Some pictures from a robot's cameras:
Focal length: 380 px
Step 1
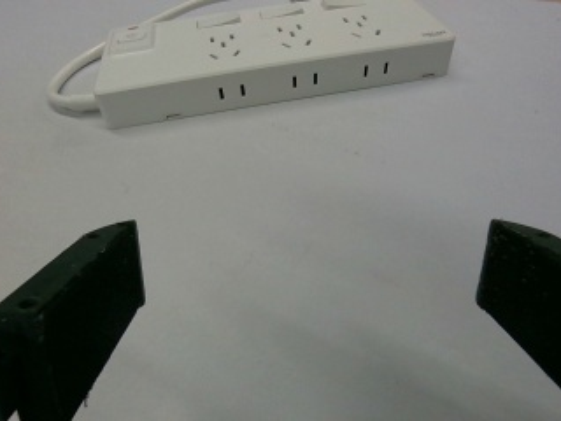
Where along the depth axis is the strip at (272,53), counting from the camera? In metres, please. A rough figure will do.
The camera is 0.22 m from the strip at (272,53).
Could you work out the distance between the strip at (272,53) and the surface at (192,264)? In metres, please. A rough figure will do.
Estimated: 0.14 m.
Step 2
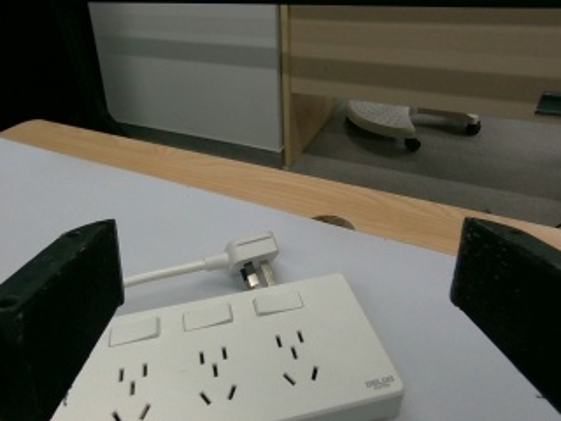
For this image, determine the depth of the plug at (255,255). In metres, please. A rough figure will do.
The camera is 0.27 m from the plug at (255,255).
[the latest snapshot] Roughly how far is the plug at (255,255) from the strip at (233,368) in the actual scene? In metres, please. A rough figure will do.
About 0.08 m.
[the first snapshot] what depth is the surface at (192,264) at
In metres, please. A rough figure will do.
Depth: 0.16 m.
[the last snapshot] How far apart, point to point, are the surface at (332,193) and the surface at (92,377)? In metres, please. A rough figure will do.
roughly 0.29 m
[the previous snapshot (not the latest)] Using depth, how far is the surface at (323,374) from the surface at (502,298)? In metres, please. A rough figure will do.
Close to 0.06 m.
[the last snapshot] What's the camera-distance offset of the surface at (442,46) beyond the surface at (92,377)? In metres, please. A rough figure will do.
I'd say 1.00 m.
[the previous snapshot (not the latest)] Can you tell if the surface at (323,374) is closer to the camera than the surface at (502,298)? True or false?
False
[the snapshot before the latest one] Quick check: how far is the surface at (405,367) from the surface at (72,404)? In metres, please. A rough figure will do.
approx 0.10 m
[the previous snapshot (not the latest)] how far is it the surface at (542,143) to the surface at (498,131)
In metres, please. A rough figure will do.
I get 0.02 m.
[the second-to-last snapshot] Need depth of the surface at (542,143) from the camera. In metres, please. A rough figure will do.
0.19 m.
